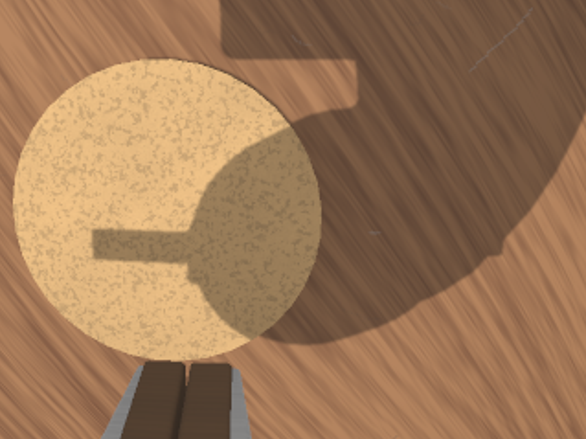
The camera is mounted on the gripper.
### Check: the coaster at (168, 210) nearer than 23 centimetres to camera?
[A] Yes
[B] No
[A] Yes

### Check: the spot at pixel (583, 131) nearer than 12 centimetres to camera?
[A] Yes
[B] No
[B] No

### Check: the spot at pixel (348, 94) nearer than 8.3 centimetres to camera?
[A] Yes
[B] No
[B] No

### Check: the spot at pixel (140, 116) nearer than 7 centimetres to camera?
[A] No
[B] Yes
[A] No

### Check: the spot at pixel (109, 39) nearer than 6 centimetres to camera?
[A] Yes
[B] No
[B] No

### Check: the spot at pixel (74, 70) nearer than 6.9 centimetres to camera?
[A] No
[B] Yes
[A] No

